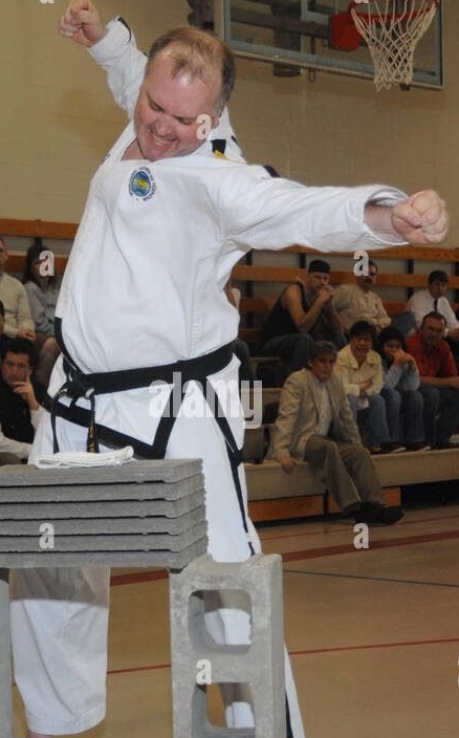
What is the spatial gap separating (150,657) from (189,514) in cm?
214

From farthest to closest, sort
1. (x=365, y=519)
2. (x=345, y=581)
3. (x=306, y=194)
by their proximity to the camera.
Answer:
(x=365, y=519) > (x=345, y=581) > (x=306, y=194)

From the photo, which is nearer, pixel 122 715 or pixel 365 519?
pixel 122 715

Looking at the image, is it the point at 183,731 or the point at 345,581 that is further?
the point at 345,581

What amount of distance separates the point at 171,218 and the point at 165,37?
0.39 metres

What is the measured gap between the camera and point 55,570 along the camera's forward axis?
9.22ft

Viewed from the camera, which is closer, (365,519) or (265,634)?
(265,634)

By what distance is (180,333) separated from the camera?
265 cm

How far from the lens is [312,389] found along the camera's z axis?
8.41 m

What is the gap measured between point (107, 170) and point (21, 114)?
22.5 feet

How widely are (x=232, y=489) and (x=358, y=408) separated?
661 centimetres

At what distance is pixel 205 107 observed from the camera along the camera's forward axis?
2619 mm

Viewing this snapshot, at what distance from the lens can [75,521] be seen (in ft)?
7.79

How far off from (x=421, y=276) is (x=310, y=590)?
22.6 ft

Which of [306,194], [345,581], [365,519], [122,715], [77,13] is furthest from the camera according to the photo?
[365,519]

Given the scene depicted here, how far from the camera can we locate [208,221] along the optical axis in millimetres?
2601

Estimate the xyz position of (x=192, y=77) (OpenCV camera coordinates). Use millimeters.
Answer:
(-74, -573, 2589)

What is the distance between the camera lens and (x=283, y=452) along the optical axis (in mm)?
8373

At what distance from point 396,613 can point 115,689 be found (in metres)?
1.54

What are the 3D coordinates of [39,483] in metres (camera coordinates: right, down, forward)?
(-0.35, 0.21, 2.38)

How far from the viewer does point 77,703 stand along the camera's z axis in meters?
2.81

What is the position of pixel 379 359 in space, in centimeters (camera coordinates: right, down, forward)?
(107, -7, 927)

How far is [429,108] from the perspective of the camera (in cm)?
1238
